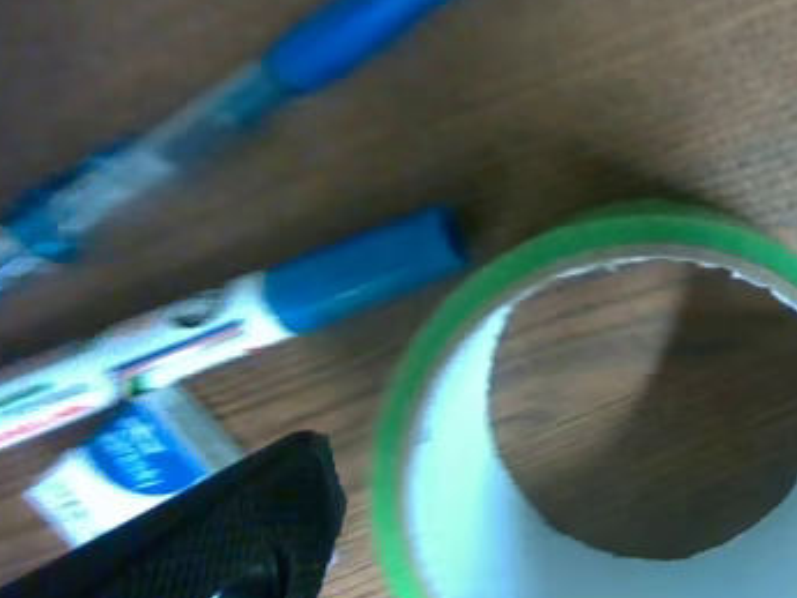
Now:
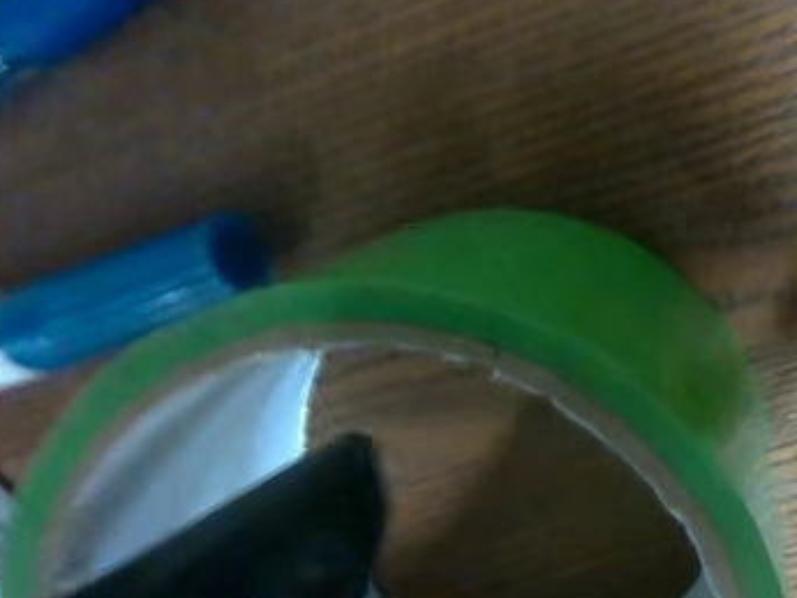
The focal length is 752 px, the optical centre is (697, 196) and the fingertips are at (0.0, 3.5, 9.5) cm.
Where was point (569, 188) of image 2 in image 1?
[702, 181]
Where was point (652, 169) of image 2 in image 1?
[763, 167]
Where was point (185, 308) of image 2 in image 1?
[416, 278]
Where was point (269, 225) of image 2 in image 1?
[467, 216]
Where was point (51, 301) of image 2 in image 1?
[313, 275]
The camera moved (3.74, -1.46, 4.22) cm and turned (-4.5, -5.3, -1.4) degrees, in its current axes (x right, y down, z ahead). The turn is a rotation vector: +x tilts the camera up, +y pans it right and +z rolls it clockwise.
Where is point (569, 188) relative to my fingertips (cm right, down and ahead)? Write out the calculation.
Match in image 1: (702, 181)
Lens distortion: small
Corrected for the turn = (702, 181) rotated by (4.5, 5.3, 1.4) degrees = (773, 122)
Parallax in x = 773 - 569 = 204 px
Pixels from centre = 773 - 697 = 76 px
Depth = (focal length * move right - pixels from centre * move ahead) / parallax = (752 * 3.74 - 76 * 4.22) / 204 = (2812.48 - 320.72) / 204 = 2491.76 / 204 = 12.2 cm
Right of the camera = (x - centre x) * depth / focal length = (569 - 697) * 12.2 / 752 = -2.1 cm
Down from the camera = (y - centre y) * depth / focal length = (188 - 196) * 12.2 / 752 = -0.1 cm
Offset = (right, down, depth) - fingertips = (-2.1, -0.1, 12.2) - (0.0, 3.5, 9.5) = (-2.1, -3.6, 2.7) cm
Between the fingers? no
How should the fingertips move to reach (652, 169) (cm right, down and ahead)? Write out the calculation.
Match in image 1: (763, 167)
Lens distortion: small
Corrected for the turn = (763, 167) rotated by (4.5, 5.3, 1.4) degrees = (836, 109)
Parallax in x = 836 - 652 = 184 px
Pixels from centre = 836 - 697 = 139 px
Depth = (focal length * move right - pixels from centre * move ahead) / parallax = (752 * 3.74 - 139 * 4.22) / 184 = (2812.48 - 586.58) / 184 = 2225.9 / 184 = 12.1 cm
Right of the camera = (x - centre x) * depth / focal length = (652 - 697) * 12.1 / 752 = -0.7 cm
Down from the camera = (y - centre y) * depth / focal length = (169 - 196) * 12.1 / 752 = -0.4 cm
Offset = (right, down, depth) - fingertips = (-0.7, -0.4, 12.1) - (0.0, 3.5, 9.5) = (-0.7, -3.9, 2.6) cm
Between the fingers? no
